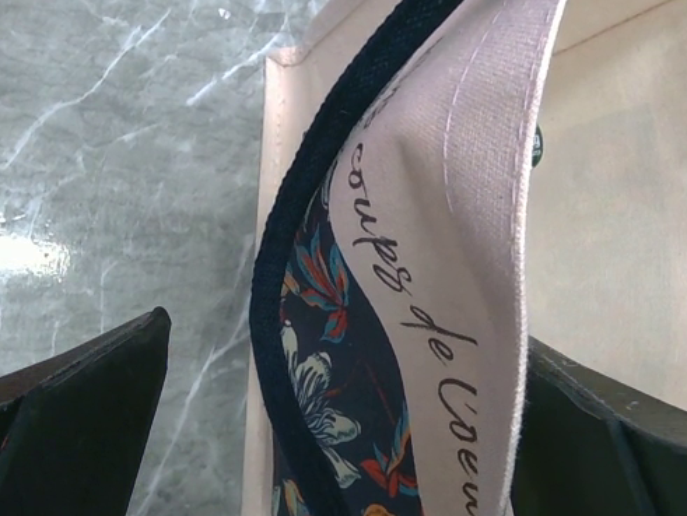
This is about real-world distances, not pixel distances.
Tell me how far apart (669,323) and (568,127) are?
122 millimetres

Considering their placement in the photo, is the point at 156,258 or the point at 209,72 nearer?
the point at 156,258

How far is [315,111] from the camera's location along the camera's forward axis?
32.7 cm

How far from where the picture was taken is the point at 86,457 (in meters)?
0.104

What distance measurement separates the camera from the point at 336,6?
288 millimetres

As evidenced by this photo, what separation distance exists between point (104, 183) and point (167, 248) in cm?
4.8

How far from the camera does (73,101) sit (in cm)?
29.3

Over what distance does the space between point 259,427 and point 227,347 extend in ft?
0.167

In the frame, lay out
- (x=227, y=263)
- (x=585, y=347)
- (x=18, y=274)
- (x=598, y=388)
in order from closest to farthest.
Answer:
(x=598, y=388) → (x=18, y=274) → (x=585, y=347) → (x=227, y=263)

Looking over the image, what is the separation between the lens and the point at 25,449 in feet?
0.276

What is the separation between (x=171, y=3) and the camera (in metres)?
0.326

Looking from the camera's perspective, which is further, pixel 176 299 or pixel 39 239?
pixel 176 299

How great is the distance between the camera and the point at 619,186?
29.3 centimetres

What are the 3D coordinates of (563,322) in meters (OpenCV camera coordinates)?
(0.125, 0.037, 0.309)

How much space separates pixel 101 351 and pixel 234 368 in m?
0.212

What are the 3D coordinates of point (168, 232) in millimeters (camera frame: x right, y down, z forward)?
(-99, -14, 310)

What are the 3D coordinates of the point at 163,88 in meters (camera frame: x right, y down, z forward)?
(-0.105, -0.098, 0.318)

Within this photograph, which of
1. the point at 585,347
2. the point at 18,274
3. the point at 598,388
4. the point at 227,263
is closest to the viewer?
the point at 598,388

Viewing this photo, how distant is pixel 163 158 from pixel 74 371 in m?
0.232

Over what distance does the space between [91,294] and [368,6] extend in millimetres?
203

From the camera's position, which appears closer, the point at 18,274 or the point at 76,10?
the point at 18,274

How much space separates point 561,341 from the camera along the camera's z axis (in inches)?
12.12

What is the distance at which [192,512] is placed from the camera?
0.981 feet
